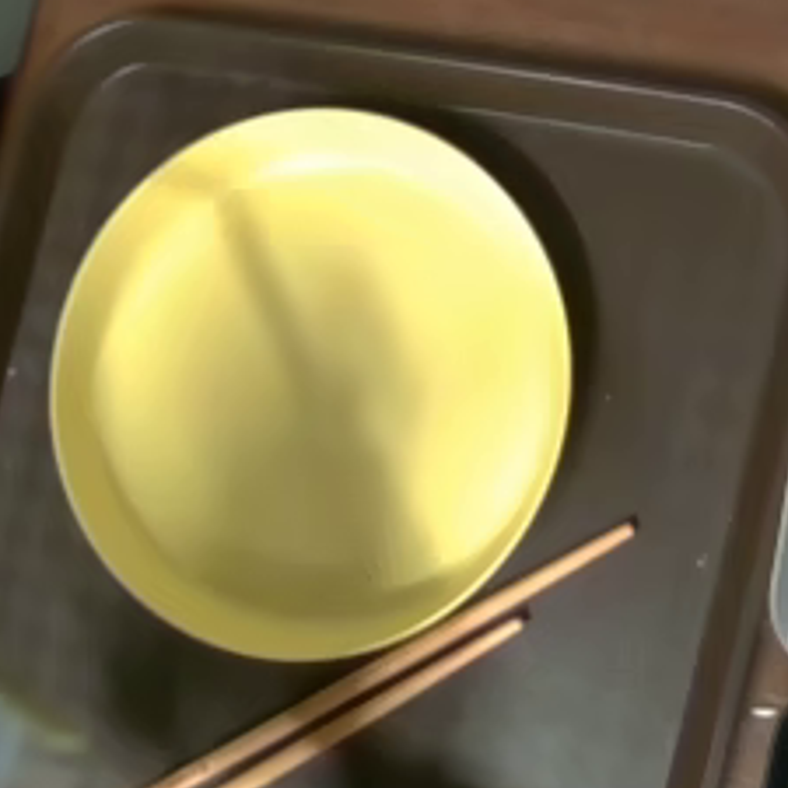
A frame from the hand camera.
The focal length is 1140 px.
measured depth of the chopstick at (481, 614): 37.9 centimeters
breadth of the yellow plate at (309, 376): 18.6 centimeters
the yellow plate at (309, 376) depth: 40.2 centimeters
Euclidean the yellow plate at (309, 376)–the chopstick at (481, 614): 10.3 centimeters
